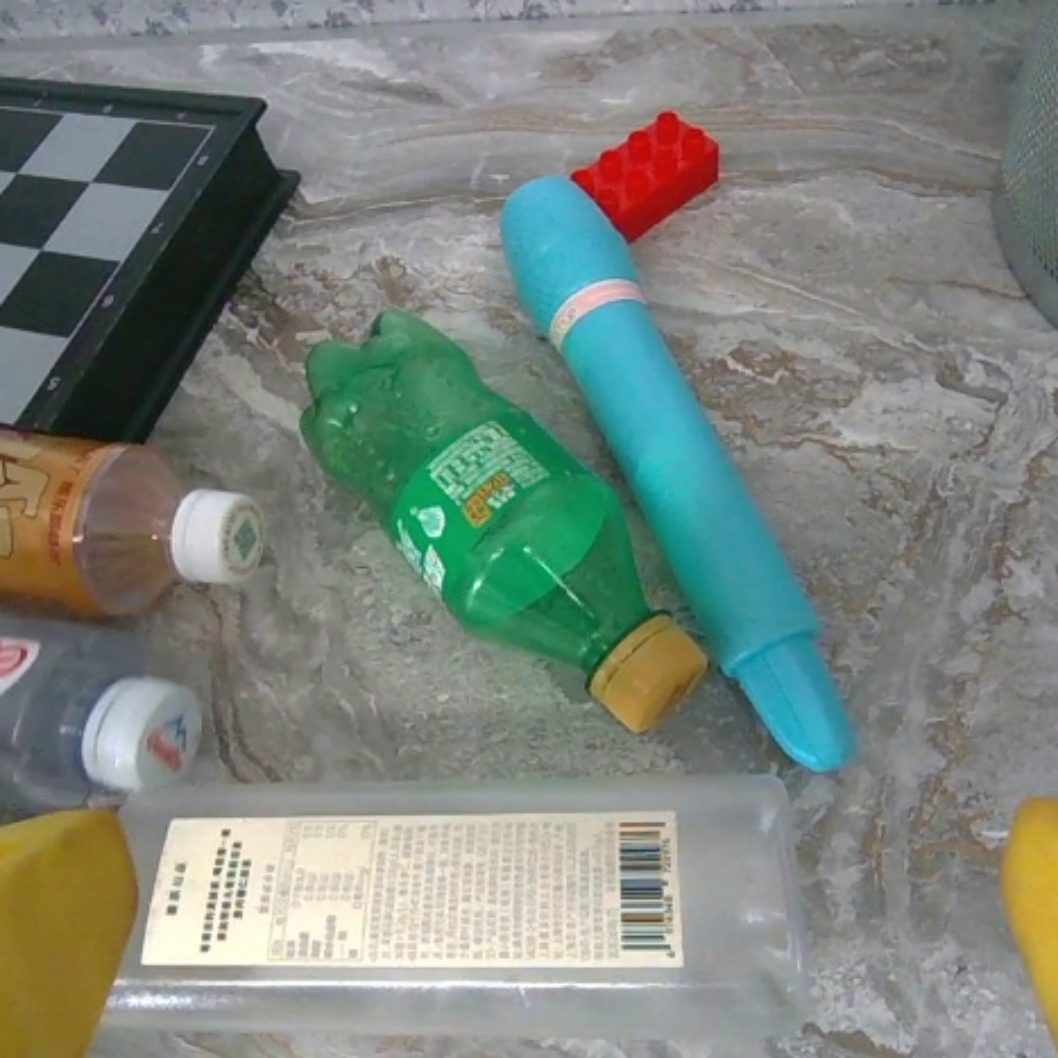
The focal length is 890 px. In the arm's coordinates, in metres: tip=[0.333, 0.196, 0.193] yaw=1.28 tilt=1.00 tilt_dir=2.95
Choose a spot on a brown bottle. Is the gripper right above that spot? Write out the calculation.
Brown bottle: pixel (37, 538)
Spot straight below the gripper: (650, 956)
Gap right in the image ~ -0.180 m
Gap up in the image ~ 0.119 m
Image right, in the arm's axes = (cos(yaw), sin(yaw)) = (cos(1.28), sin(1.28)) = (0.287, 0.958)
Image up, in the arm's axes = (-sin(yaw), cos(yaw)) = (-0.958, 0.287)
Move = gap right * image right + gap up * image up = -0.180 * (0.287, 0.958) + 0.119 * (-0.958, 0.287) = (-0.166, -0.138) m
Goal = tip + move = (0.333, 0.196) + (-0.166, -0.138) = (0.167, 0.058) m
Distance to move = sqrt((-0.166)**2 + (-0.138)**2) = 0.216 m
Lined up (within 0.02 m)? 0.216 >= 0.02, so no
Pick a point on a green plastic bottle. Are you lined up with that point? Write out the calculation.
Green plastic bottle: pixel (501, 529)
Spot straight below the gripper: (650, 956)
Gap right in the image ~ -0.033 m
Gap up in the image ~ 0.107 m
Image right, in the arm's axes = (cos(yaw), sin(yaw)) = (cos(1.28), sin(1.28)) = (0.287, 0.958)
Image up, in the arm's axes = (-sin(yaw), cos(yaw)) = (-0.958, 0.287)
Move = gap right * image right + gap up * image up = -0.033 * (0.287, 0.958) + 0.107 * (-0.958, 0.287) = (-0.112, -0.001) m
Goal = tip + move = (0.333, 0.196) + (-0.112, -0.001) = (0.221, 0.195) m
Distance to move = sqrt((-0.112)**2 + (-0.001)**2) = 0.112 m
Lined up (within 0.02 m)? 0.112 >= 0.02, so no
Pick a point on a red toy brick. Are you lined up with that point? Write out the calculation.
Red toy brick: pixel (644, 175)
Spot straight below the gripper: (650, 956)
Gap right in the image ~ 0.015 m
Gap up in the image ~ 0.287 m
Image right, in the arm's axes = (cos(yaw), sin(yaw)) = (cos(1.28), sin(1.28)) = (0.287, 0.958)
Image up, in the arm's axes = (-sin(yaw), cos(yaw)) = (-0.958, 0.287)
Move = gap right * image right + gap up * image up = 0.015 * (0.287, 0.958) + 0.287 * (-0.958, 0.287) = (-0.271, 0.097) m
Goal = tip + move = (0.333, 0.196) + (-0.271, 0.097) = (0.062, 0.293) m
Distance to move = sqrt((-0.271)**2 + 0.097**2) = 0.288 m
Lined up (within 0.02 m)? 0.288 >= 0.02, so no
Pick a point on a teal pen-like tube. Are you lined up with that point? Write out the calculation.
Teal pen-like tube: pixel (671, 515)
Spot straight below the gripper: (650, 956)
Gap right in the image ~ 0.013 m
Gap up in the image ~ 0.125 m
Image right, in the arm's axes = (cos(yaw), sin(yaw)) = (cos(1.28), sin(1.28)) = (0.287, 0.958)
Image up, in the arm's axes = (-sin(yaw), cos(yaw)) = (-0.958, 0.287)
Move = gap right * image right + gap up * image up = 0.013 * (0.287, 0.958) + 0.125 * (-0.958, 0.287) = (-0.116, 0.048) m
Goal = tip + move = (0.333, 0.196) + (-0.116, 0.048) = (0.217, 0.244) m
Distance to move = sqrt((-0.116)**2 + 0.048**2) = 0.126 m
Lined up (within 0.02 m)? 0.126 >= 0.02, so no
